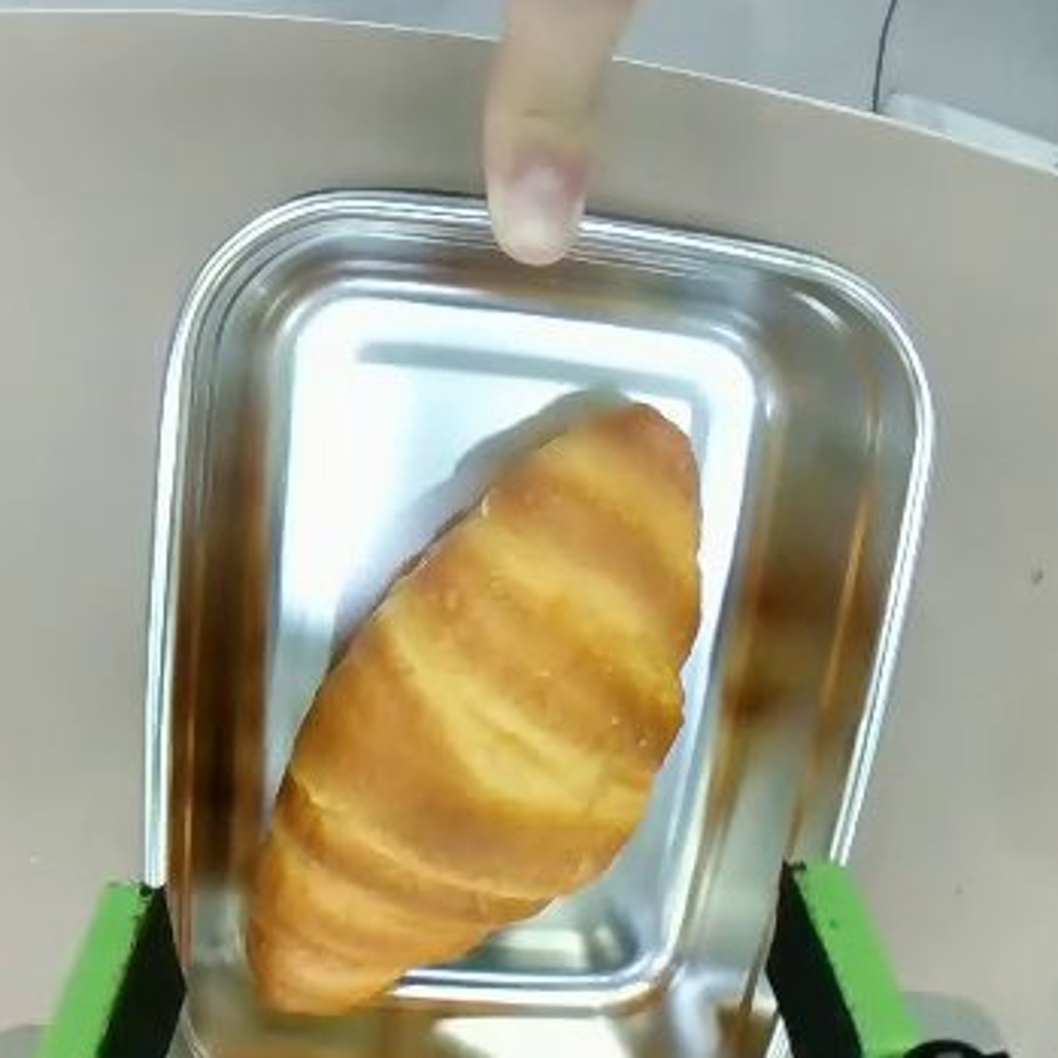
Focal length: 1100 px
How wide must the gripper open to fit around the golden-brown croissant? approx. 6.7 cm
